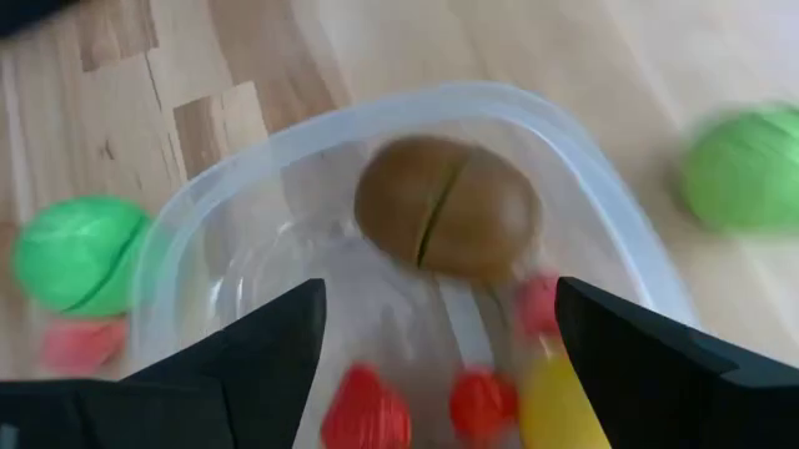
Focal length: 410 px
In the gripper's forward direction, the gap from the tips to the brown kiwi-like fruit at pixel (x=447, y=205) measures 1.3 inches.
